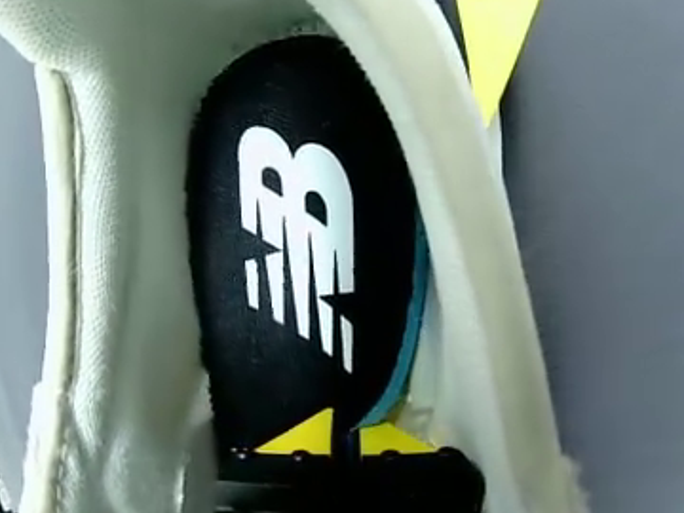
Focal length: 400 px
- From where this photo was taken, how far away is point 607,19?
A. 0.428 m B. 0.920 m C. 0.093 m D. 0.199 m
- C. 0.093 m
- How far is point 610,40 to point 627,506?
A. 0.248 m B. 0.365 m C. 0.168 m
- C. 0.168 m
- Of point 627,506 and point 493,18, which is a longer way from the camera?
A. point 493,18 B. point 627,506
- B. point 627,506
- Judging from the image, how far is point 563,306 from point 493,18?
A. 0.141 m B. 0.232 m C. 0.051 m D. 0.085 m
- D. 0.085 m
